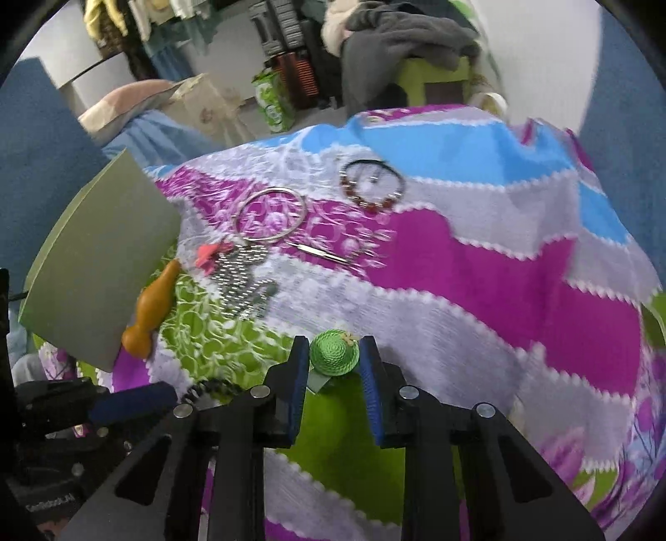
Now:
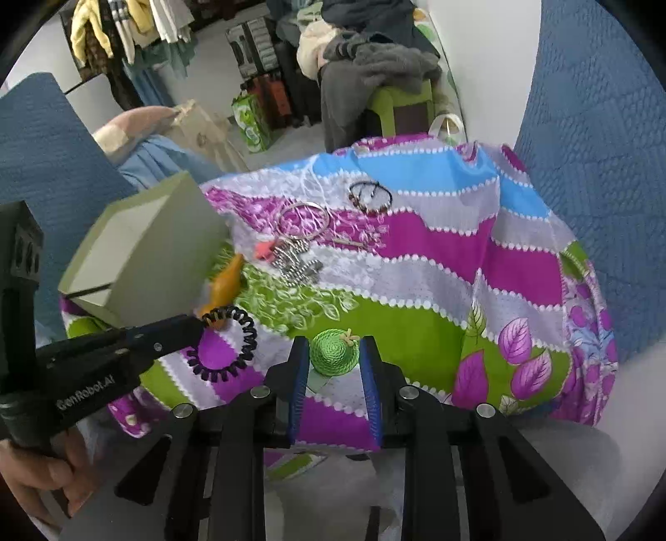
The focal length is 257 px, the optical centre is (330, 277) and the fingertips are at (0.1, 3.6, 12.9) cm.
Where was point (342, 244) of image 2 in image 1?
[314, 255]
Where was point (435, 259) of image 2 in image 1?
[462, 303]
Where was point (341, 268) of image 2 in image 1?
[303, 297]
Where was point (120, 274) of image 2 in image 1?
[35, 278]
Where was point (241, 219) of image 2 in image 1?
[195, 209]
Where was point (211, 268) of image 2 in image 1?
[151, 274]
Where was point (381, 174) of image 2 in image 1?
[394, 151]
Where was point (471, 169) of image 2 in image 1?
[529, 154]
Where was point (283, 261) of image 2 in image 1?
[225, 276]
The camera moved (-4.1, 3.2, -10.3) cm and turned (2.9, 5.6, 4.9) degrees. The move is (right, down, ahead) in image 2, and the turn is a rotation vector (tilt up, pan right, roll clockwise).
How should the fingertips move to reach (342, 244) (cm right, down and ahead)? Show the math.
In image 1: (314, 255)
Lens distortion: small
With the camera's turn undone = (314, 255) rotated by (-2.9, -5.6, -4.9) degrees = (287, 270)
Shift in x = 287 − 342 = -55 px
Pixels from centre = 287 − 330 = -43 px
Depth = (focal length × move right − pixels from centre × move ahead) / shift = (257 × (-4.1) − (-43) × (-10.3)) / (-55) = (-1053.7 − 442.9) / (-55) = -1496.6 / (-55) = 27.2 cm
Right of the camera = (x − centre x) × depth / focal length = (342 − 330) × 27.2 / 257 = 1.3 cm
Down from the camera = (y − centre y) × depth / focal length = (244 − 277) × 27.2 / 257 = -3.5 cm
Offset = (right, down, depth) − fingertips = (1.3, -3.5, 27.2) − (0.1, 3.6, 12.9) = (1.2, -7.1, 14.3) cm
Between the fingers? no
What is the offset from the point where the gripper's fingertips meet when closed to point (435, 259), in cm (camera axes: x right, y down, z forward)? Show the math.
In image 1: (462, 303)
Lens distortion: large, but it has little effect on this depth
With the camera's turn undone = (462, 303) rotated by (-2.9, -5.6, -4.9) degrees = (434, 305)
Shift in y = 305 − 259 = 46 px
Pixels from centre = 305 − 277 = 28 px
Depth = (focal length × move down − pixels from centre × move ahead) / shift = (257 × 3.2 − 28 × (-10.3)) / 46 = (822.4 − (-288.4)) / 46 = 1110.8 / 46 = 24.1 cm
Right of the camera ≈ 10.5 cm
Down from the camera ≈ -1.9 cm
Offset = (right, down, depth) − fingertips = (10.5, -1.9, 24.1) − (0.1, 3.6, 12.9) = (10.4, -5.5, 11.2) cm
Between the fingers? no
